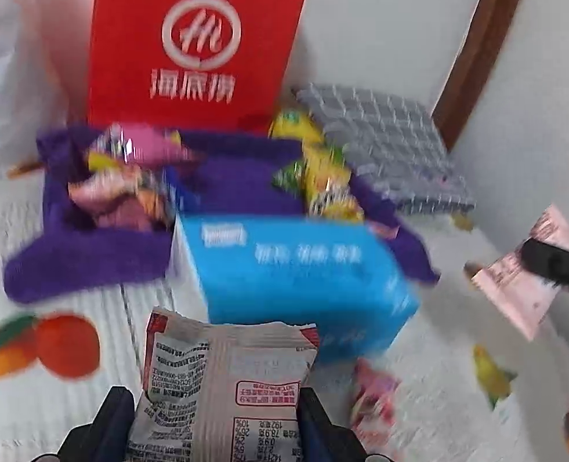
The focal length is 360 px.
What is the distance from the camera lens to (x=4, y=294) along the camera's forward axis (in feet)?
0.602

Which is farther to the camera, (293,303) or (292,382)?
(293,303)

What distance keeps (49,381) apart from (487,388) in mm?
349

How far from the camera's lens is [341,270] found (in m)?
0.223

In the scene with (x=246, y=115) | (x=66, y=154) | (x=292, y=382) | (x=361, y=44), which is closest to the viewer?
(x=292, y=382)

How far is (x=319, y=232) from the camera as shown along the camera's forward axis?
0.249 m

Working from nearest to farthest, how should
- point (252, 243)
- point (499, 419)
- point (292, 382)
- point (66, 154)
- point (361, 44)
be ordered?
point (292, 382), point (252, 243), point (499, 419), point (66, 154), point (361, 44)

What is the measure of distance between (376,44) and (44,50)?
1.687 ft

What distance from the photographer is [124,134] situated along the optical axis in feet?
0.949

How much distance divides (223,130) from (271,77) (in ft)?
0.292

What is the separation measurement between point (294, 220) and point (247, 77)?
231 mm

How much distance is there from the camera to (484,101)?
663 mm

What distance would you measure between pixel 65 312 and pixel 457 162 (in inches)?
31.65

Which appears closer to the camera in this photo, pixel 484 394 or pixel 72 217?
pixel 72 217

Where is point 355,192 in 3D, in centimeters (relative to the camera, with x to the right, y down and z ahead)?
(8.6, -4.7, 42.1)

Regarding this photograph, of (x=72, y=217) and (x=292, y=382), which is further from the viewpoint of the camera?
(x=72, y=217)

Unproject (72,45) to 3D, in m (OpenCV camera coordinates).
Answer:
(-0.243, -0.252, 0.350)

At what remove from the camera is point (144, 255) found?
22.3 cm

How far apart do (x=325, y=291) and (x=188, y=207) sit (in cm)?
11.7

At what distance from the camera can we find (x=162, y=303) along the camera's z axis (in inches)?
8.98

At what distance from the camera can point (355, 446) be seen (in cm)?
7.7

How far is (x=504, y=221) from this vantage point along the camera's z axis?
65.6 cm

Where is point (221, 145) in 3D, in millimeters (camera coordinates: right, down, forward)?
(-72, -104, 417)
